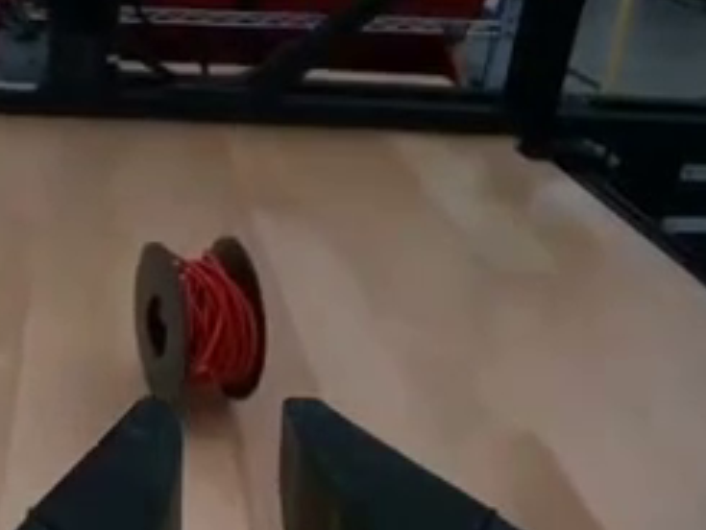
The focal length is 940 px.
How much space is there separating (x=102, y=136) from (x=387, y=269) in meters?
0.24

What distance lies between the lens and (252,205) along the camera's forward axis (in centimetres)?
56.7

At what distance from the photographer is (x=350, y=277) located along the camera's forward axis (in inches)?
19.83

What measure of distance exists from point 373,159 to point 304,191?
9.1cm

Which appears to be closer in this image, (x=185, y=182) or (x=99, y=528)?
(x=99, y=528)

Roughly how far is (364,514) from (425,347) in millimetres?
377

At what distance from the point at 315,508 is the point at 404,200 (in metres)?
0.53

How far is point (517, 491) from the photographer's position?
0.37 m

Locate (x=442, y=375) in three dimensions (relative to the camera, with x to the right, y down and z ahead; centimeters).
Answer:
(3.7, 5.0, 43.3)

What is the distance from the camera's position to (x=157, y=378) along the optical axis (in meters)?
0.38

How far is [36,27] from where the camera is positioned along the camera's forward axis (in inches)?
29.00

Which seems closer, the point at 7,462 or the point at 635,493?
the point at 7,462

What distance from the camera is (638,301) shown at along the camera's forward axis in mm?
538

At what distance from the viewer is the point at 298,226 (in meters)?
0.55

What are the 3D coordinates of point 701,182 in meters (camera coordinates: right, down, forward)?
(0.293, -0.071, 0.889)

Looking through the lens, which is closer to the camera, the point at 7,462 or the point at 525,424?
the point at 7,462

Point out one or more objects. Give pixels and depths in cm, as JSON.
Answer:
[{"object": "black spool", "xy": [165, 321], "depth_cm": 37.0}]

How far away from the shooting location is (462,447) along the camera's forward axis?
0.39 metres
